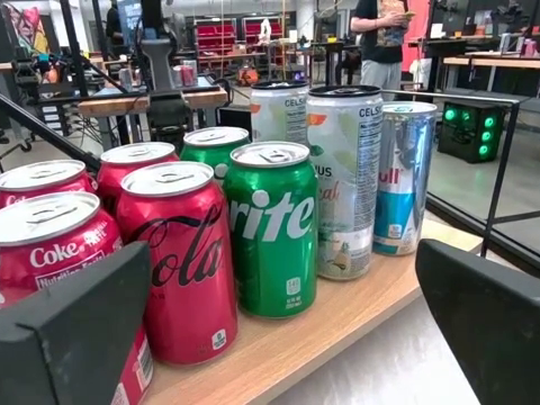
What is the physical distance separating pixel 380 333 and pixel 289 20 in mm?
5163

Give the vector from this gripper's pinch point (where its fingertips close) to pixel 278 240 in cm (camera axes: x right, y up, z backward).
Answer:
(0.1, -0.7, -13.8)

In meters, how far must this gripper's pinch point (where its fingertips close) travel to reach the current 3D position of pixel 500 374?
0.056

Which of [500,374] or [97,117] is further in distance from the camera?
[97,117]

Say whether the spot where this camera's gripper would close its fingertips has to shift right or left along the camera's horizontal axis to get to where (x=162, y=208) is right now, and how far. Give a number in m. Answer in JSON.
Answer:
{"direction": "left", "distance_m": 0.063}

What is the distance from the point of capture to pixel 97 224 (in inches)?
6.97

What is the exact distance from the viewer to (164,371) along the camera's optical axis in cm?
23.8

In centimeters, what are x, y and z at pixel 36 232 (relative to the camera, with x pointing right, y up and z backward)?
(-10.5, -1.3, -15.7)

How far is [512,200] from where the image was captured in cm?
286.1

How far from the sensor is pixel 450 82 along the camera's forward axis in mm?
3695

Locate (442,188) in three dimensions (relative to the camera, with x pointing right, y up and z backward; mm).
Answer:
(1371, 112, -2972)

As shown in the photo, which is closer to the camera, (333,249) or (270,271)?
(270,271)

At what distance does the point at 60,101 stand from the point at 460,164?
3.317 m

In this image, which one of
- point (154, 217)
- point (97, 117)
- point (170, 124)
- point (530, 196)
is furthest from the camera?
point (530, 196)

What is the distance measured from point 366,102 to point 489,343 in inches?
8.12

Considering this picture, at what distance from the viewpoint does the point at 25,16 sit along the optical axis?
166.46 inches

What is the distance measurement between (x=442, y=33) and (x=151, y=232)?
4977 millimetres

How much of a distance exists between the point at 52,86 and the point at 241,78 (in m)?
3.041

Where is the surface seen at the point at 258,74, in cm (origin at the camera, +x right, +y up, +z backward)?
(-16.8, 175.0, -499.4)

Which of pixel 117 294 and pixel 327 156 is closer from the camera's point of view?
pixel 117 294

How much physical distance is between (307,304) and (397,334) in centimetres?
8.9

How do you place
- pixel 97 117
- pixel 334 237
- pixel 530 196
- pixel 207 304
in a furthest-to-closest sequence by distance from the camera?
pixel 530 196, pixel 97 117, pixel 334 237, pixel 207 304

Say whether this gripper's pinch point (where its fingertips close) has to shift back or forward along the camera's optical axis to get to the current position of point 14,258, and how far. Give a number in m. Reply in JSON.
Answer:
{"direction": "forward", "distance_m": 0.046}

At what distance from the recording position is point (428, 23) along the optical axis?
13.936 feet

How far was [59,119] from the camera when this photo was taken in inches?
84.88

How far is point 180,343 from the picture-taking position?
233 millimetres

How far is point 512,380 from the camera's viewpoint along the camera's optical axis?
0.246 ft
